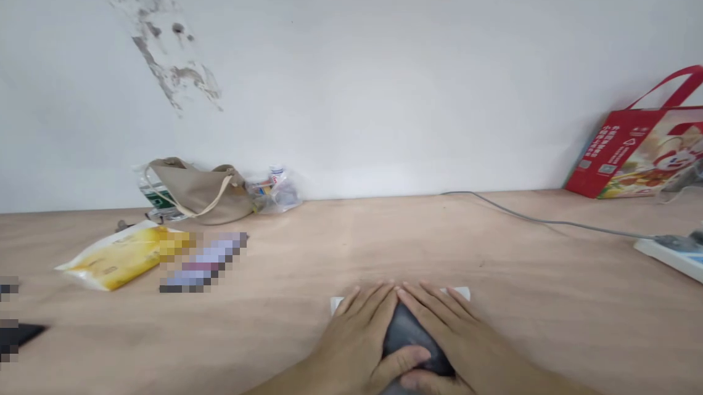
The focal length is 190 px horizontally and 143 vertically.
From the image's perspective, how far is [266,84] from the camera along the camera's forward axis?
1.714ft

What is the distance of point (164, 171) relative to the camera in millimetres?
462

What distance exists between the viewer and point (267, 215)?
56.9 cm

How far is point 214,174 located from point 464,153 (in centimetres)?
67.3

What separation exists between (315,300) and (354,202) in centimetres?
35.8

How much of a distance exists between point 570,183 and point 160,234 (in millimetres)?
1063

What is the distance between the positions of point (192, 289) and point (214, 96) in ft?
1.872

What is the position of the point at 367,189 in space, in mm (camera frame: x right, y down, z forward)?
(52, -33, 618)

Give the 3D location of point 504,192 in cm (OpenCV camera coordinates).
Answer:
(46.3, -2.1, 56.8)

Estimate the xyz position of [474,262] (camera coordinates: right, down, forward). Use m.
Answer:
(0.214, 0.151, 0.332)

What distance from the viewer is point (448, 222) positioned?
45.2cm

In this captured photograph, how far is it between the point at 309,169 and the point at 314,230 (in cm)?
25.6

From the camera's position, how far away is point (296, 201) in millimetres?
603

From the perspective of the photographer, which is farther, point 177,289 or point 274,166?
point 274,166

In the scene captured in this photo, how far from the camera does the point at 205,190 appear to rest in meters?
0.472

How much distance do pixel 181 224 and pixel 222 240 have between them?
24.6 centimetres

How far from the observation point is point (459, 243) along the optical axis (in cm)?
38.2

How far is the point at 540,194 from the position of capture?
0.531 meters

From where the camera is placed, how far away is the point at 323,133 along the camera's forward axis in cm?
57.4
